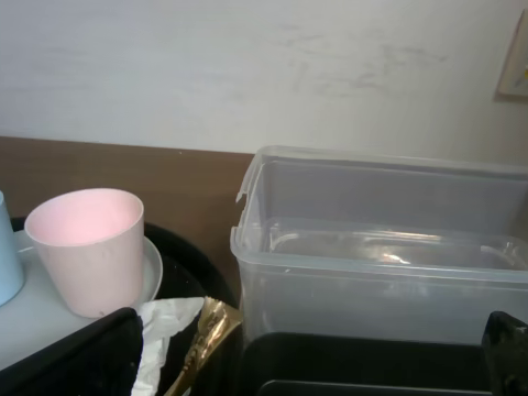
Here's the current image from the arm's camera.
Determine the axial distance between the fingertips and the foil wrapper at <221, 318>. approximately 11.8 cm
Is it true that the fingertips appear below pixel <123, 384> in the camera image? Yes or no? no
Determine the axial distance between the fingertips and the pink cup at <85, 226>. approximately 18.2 cm
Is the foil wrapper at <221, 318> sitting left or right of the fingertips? left
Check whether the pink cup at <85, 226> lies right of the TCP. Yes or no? no
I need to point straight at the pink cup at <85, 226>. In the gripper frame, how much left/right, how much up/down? left: 18.7 cm, then down: 7.2 cm
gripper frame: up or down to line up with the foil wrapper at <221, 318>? down
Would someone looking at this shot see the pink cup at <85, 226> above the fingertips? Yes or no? yes
